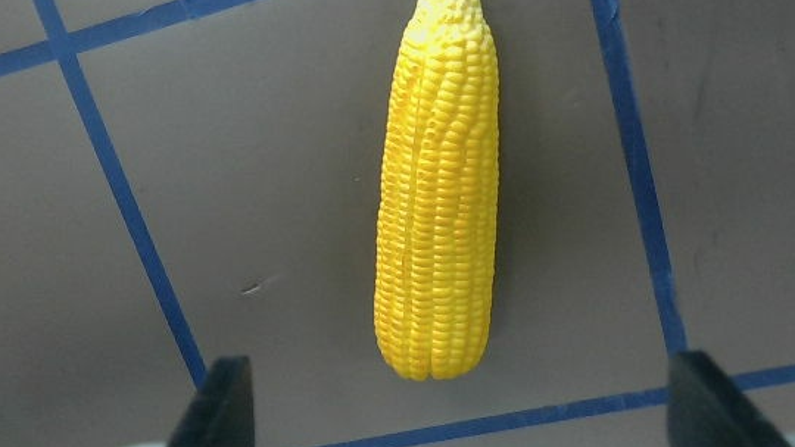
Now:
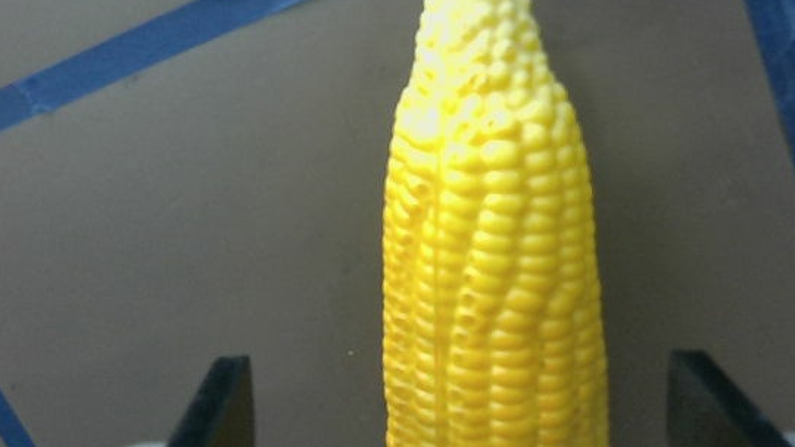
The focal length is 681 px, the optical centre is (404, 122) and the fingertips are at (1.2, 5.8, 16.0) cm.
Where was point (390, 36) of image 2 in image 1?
out of view
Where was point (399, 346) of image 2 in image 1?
[393, 153]
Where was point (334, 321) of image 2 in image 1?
[350, 158]
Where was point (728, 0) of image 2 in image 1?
out of view
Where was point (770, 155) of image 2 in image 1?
[597, 79]
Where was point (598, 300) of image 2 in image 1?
[497, 140]
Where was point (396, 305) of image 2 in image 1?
[394, 131]
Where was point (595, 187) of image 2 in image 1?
[500, 81]
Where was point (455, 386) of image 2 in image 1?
[421, 170]
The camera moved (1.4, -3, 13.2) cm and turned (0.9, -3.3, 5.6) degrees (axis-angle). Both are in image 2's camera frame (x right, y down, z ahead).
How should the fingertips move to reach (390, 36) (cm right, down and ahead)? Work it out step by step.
Match in image 1: out of view, so can't triangulate
Depth ≈ 16.0 cm
Right of the camera = (x - centre x) · depth / focal length = (390 - 404) · 16.0 / 681 = -0.3 cm
Down from the camera = (y - centre y) · depth / focal length = (36 - 122) · 16.0 / 681 = -2.0 cm
Offset = (right, down, depth) - fingertips = (-0.3, -2.0, 16.0) - (1.2, 5.8, 16.0) = (-1.5, -7.8, 0.0) cm
Between the fingers? no
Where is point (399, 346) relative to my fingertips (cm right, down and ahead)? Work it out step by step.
Match in image 1: (393, 153)
Lens distortion: small
With the camera's turn undone = (393, 153) rotated by (-0.9, 3.3, -5.6) degrees = (436, 163)
Disparity in y = 163 - 346 = -183 px
Pixels from centre = 163 - 122 = 41 px
Depth = (focal length · move down - pixels from centre · move ahead) / disparity = (681 · (-3) - 41 · 13.2) / (-183) = (-2043 - 541.2) / (-183) = -2584.2 / (-183) = 14.1 cm
Right of the camera = (x - centre x) · depth / focal length = (399 - 404) · 14.1 / 681 = -0.1 cm
Down from the camera = (y - centre y) · depth / focal length = (346 - 122) · 14.1 / 681 = 4.6 cm
Offset = (right, down, depth) - fingertips = (-0.1, 4.6, 14.1) - (1.2, 5.8, 16.0) = (-1.3, -1.2, -1.9) cm
Between the fingers? maybe
